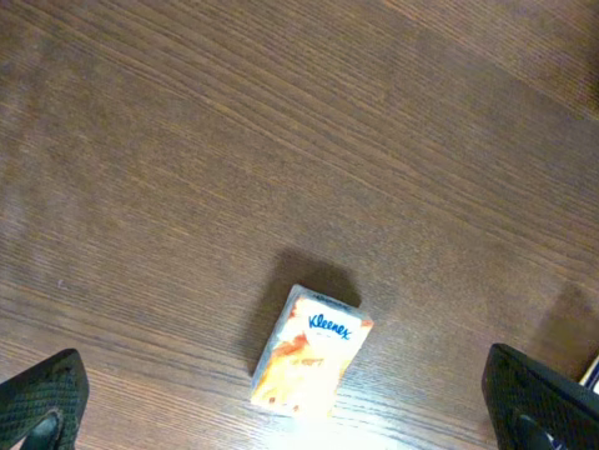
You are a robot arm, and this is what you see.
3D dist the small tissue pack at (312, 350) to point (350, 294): 0.050 meters
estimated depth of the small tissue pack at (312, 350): 0.240 meters
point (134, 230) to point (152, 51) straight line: 0.105 meters
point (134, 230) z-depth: 0.243 meters
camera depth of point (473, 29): 0.261 meters
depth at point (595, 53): 0.278 meters
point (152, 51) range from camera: 0.231 meters
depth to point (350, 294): 0.272 meters
